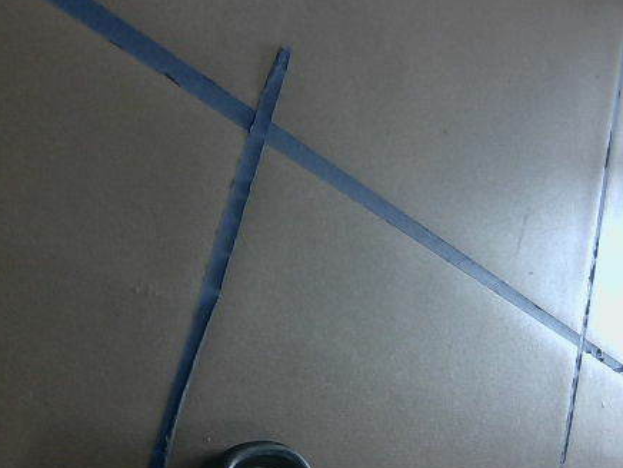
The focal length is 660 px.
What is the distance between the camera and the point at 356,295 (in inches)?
13.11

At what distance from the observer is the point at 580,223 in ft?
1.83

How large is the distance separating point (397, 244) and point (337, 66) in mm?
100

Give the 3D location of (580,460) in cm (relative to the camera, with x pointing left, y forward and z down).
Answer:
(-23.2, 56.6, 19.5)

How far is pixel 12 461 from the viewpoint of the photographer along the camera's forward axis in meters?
0.21

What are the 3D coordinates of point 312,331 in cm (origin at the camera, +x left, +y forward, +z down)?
(0.0, 30.9, 4.5)

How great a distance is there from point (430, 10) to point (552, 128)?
0.18m

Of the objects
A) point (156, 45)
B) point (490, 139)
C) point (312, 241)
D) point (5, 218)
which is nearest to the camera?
point (5, 218)

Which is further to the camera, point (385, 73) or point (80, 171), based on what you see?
point (385, 73)

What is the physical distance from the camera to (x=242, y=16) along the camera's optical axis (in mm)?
275

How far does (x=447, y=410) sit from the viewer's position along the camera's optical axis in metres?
0.40

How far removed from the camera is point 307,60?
0.999 feet

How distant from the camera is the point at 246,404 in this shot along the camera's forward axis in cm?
27.9

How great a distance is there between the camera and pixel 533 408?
492mm

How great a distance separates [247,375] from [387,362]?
0.10m

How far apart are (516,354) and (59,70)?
0.36 m

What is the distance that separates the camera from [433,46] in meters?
0.38

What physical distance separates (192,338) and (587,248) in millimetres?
423

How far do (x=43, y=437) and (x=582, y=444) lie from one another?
0.49 meters

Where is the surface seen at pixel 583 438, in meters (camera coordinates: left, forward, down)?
(-0.237, 0.571, 0.178)

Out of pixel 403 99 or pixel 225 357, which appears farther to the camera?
pixel 403 99

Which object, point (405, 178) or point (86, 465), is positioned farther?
point (405, 178)

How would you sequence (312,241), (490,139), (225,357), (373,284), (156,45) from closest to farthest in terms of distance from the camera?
(156,45)
(225,357)
(312,241)
(373,284)
(490,139)
